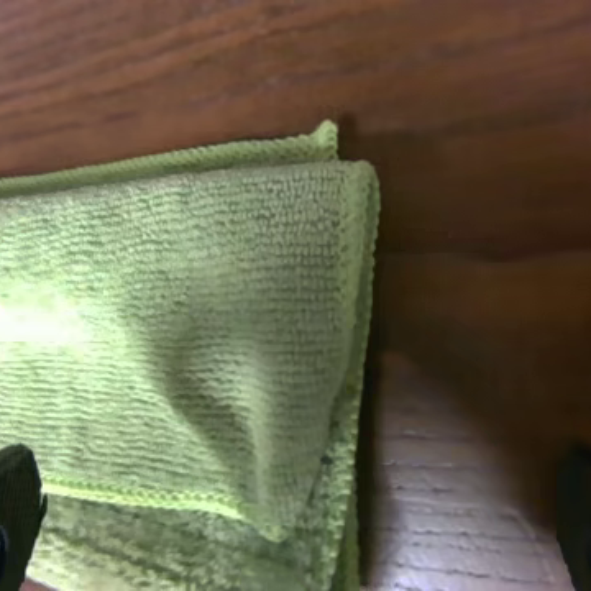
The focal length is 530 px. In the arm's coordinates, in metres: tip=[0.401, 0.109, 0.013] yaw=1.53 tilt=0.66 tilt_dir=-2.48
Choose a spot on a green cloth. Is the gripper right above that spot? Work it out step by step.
Green cloth: pixel (105, 312)
Where the gripper would land: (307, 477)
Error right in the picture ≈ -0.049 m
Error up in the picture ≈ 0.032 m
Picture right, in the arm's axes = (cos(yaw), sin(yaw)) = (cos(1.53), sin(1.53)) = (0.041, 0.999)
Picture up, in the arm's axes = (-sin(yaw), cos(yaw)) = (-0.999, 0.041)
Move = error right × picture right + error up × picture up = -0.049 × (0.041, 0.999) + 0.032 × (-0.999, 0.041) = (-0.034, -0.048) m
Goal = tip + move = (0.401, 0.109) + (-0.034, -0.048) = (0.367, 0.061) m
Distance to move = √((-0.034)² + (-0.048)²) = 0.059 m
Lined up (within 0.02 m)? 0.059 ≥ 0.02, so no
